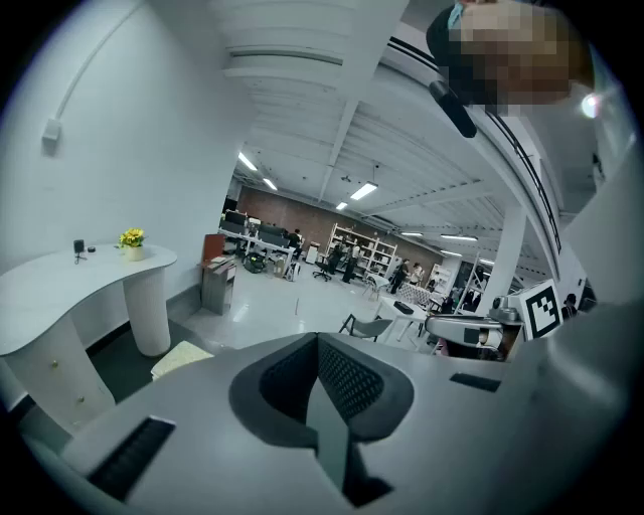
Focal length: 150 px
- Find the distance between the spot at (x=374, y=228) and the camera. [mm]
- 5158 mm
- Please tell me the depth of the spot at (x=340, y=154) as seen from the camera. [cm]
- 236.0 cm
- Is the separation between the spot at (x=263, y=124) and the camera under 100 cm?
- no
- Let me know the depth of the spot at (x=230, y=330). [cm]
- 163.0 cm
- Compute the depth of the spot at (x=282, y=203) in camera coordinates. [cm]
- 506.9 cm
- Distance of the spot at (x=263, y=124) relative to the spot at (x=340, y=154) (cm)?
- 141.0 cm
